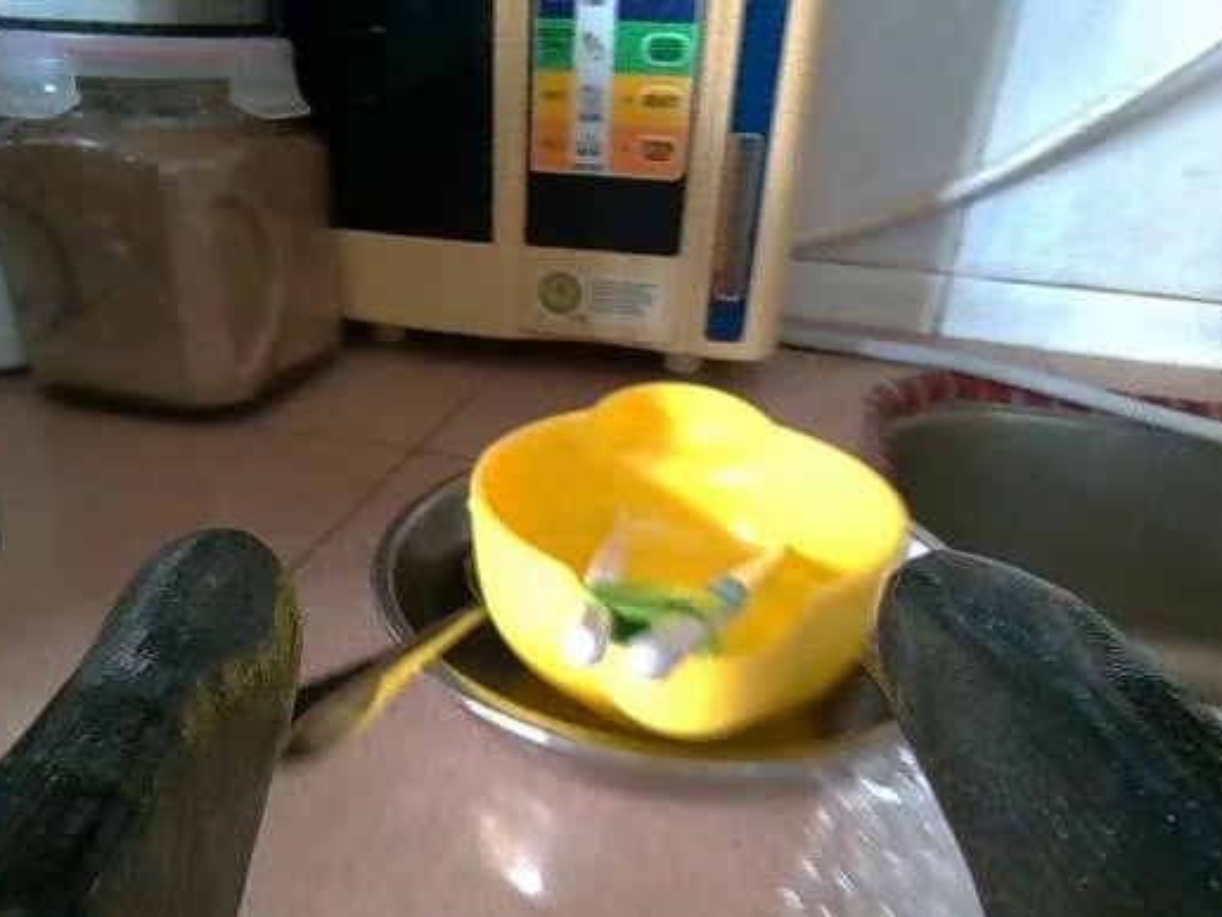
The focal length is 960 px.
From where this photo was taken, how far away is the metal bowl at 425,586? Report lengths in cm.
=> 26.8 centimetres
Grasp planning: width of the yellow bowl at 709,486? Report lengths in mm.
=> 106 millimetres
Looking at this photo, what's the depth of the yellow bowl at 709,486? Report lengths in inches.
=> 11.6 inches
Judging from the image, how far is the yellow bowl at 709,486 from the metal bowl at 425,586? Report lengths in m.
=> 0.094 metres
